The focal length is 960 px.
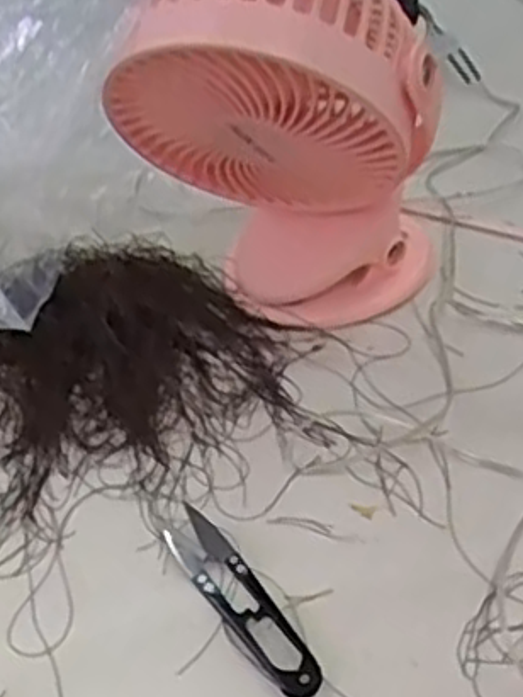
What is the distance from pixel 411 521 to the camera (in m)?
0.418

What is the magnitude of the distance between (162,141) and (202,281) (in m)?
0.089

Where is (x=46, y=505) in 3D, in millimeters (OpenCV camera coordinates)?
(-98, 72, 431)

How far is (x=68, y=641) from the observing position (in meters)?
0.377

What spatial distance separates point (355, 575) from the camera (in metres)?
0.396

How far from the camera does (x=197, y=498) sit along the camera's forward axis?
16.96 inches

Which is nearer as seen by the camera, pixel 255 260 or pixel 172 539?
pixel 172 539

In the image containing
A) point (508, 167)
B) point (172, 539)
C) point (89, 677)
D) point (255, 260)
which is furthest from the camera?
point (508, 167)

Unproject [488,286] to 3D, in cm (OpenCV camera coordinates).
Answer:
(12.0, -3.2, 51.4)

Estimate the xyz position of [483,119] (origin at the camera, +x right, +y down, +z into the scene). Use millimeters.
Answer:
(144, -147, 643)

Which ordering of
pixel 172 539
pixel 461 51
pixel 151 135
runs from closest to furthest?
1. pixel 172 539
2. pixel 151 135
3. pixel 461 51

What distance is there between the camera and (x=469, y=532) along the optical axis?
410 mm

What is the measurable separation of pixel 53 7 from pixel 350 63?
0.404 ft

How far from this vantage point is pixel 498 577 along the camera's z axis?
39.0 cm

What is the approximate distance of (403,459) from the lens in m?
0.442

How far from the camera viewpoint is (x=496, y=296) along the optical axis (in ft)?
1.668

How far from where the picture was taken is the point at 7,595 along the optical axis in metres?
0.397

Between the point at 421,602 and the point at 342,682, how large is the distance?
5.0 centimetres

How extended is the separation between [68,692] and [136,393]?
0.148 meters

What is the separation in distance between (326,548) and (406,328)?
0.135 meters

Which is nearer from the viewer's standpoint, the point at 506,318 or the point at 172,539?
the point at 172,539

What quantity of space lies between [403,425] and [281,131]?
0.475 ft

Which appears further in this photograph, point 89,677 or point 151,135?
point 151,135
